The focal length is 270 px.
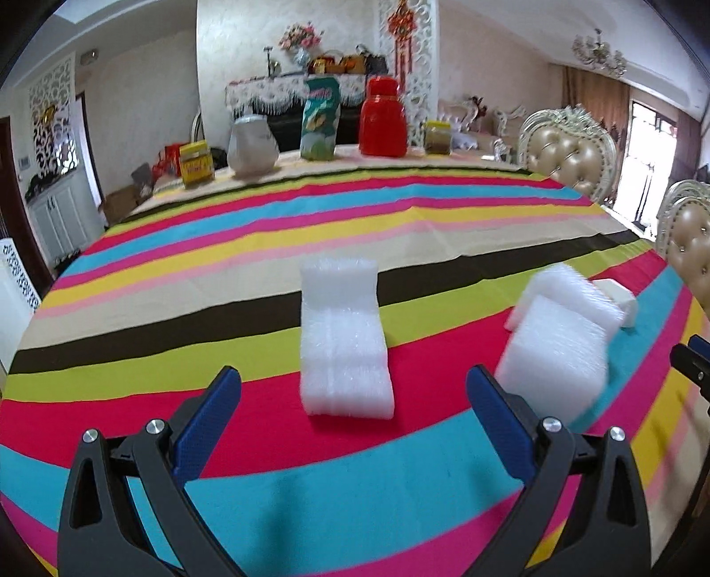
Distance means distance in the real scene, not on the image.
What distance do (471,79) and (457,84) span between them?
0.295 metres

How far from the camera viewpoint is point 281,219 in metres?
0.372

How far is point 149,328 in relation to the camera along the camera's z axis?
0.673ft

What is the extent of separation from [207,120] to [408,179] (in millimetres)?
2344

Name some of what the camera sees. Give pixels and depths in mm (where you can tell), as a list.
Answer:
- foam block (555, 355): 122 mm
- small white scrap (619, 298)
- folded foam strip (346, 337): 161 mm
- striped tablecloth (266, 502): 109 mm
- green bag (321, 120): 590 mm
- pale jug (252, 144): 510 mm

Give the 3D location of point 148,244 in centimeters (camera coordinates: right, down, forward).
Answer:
(-32.6, -7.5, 33.7)

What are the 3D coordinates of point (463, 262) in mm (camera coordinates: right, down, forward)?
(120, -33, 284)

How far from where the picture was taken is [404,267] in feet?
0.902

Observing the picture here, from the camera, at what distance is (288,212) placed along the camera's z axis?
0.389 m

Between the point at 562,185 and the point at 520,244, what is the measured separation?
22.44 inches

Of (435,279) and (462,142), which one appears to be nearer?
(435,279)

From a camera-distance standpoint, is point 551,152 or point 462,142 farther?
point 462,142

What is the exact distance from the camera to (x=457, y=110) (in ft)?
8.728

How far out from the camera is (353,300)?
0.583 feet

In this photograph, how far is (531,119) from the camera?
935 millimetres

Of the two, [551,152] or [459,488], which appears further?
[551,152]

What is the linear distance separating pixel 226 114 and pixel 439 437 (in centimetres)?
266.1

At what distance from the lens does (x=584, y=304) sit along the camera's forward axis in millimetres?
156
